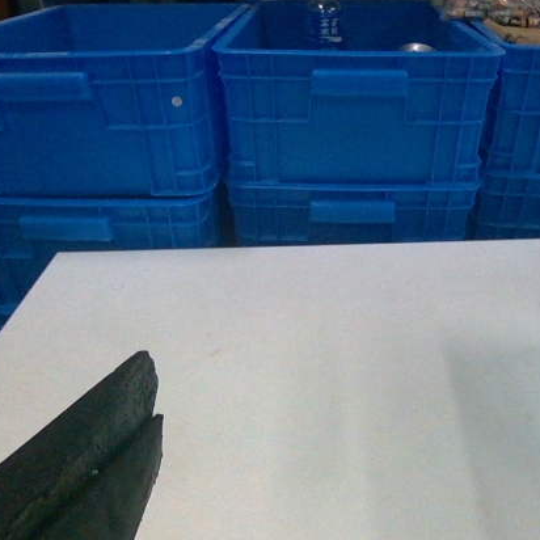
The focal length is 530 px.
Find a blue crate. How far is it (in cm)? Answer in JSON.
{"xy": [372, 113], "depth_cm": 59.5}
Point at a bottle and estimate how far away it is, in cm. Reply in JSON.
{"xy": [325, 36], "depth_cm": 86.0}
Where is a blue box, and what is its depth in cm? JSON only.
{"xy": [311, 212], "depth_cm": 64.6}
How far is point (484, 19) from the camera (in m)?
0.775
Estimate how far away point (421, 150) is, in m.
0.623
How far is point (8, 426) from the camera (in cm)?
39.6
